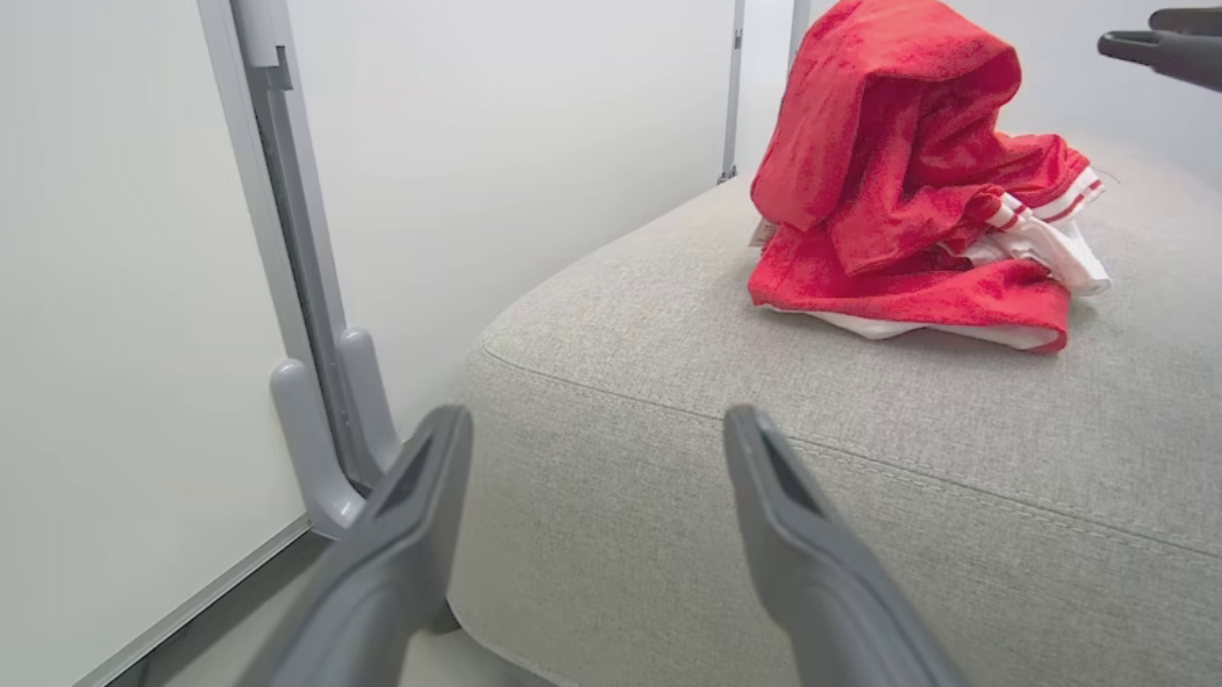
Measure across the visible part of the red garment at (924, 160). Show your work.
Physical size: about 15.1 cm
Edge pixels: (899, 319), (949, 9)
Apparent size = sqrt((949 - 899)^2 + (319 - 9)^2) = 314 px
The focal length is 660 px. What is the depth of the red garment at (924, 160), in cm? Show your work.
Depth = focal length * physical size / apparent size = 660 * 15.1 / 314 = 31.7 cm
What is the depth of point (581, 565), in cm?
38.4
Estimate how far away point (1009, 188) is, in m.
0.354
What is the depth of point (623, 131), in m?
1.063
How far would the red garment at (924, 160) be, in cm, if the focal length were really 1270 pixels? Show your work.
Depth = focal length * physical size / apparent size = 1270 * 15.1 / 314 = 61.1 cm
